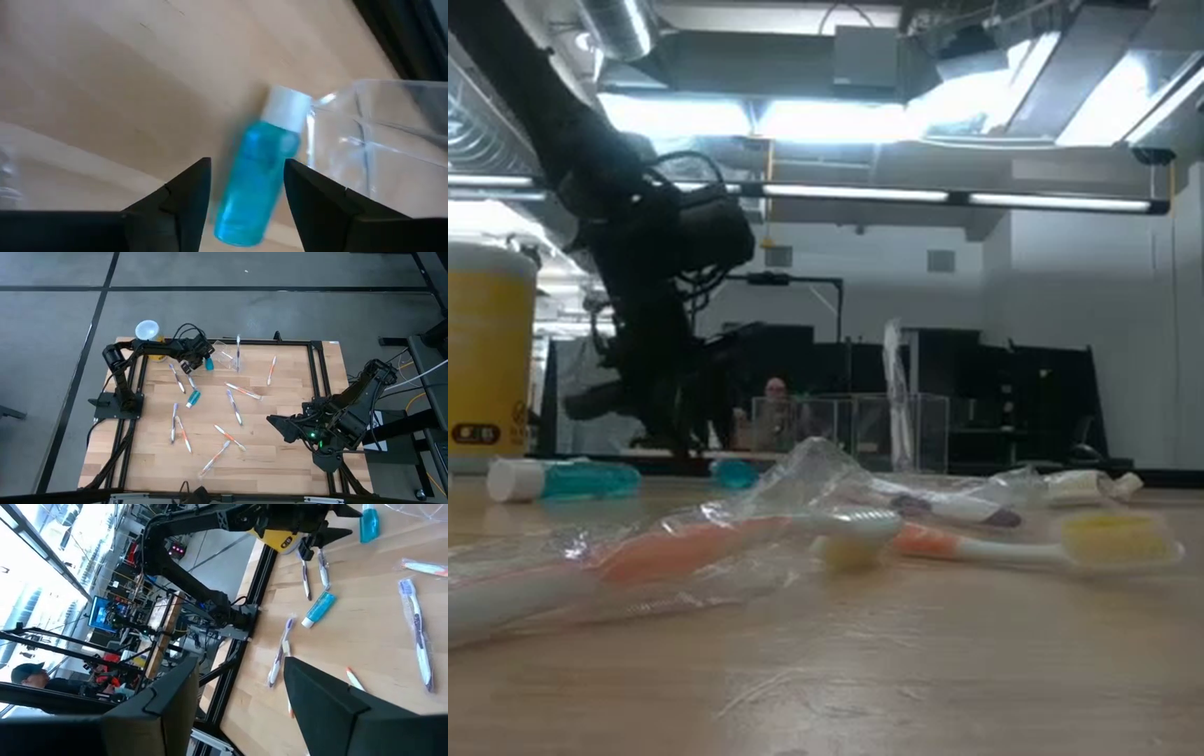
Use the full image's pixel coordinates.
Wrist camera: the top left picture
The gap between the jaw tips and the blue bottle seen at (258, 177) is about 0.4 inches.
